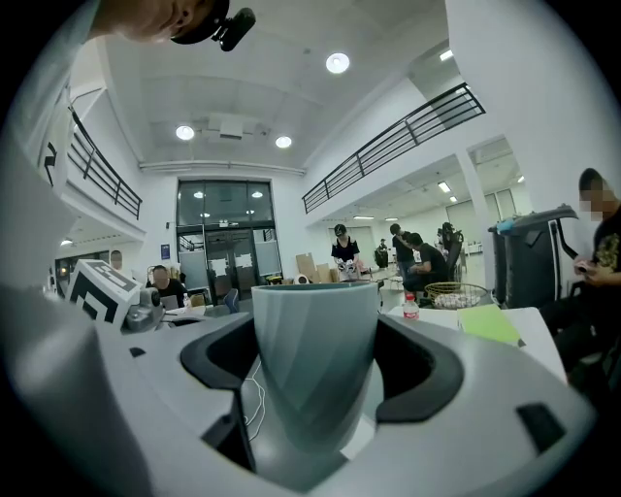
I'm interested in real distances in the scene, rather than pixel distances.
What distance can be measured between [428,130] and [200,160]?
6451 millimetres

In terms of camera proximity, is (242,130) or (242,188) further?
(242,188)

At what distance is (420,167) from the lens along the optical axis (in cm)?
222.5

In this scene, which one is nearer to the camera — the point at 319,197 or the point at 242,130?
the point at 242,130

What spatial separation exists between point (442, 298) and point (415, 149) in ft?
9.115

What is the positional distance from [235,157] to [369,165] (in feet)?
15.552

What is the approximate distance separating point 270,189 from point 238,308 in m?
5.251

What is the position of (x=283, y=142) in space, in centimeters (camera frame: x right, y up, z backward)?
(-98.8, 345.1, -424.6)

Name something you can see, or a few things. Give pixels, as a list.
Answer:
- cup (312, 369)

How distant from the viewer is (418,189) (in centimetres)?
365.0

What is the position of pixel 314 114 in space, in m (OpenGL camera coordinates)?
(0.044, 4.227, -3.772)

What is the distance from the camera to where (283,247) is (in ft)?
18.447

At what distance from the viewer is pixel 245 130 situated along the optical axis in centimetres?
375.6

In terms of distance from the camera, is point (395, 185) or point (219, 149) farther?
point (219, 149)

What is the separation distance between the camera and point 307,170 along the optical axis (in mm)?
5971

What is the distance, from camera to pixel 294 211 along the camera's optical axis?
604.2cm

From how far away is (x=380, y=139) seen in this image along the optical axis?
2.983 metres

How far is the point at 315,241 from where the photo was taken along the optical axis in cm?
642.1
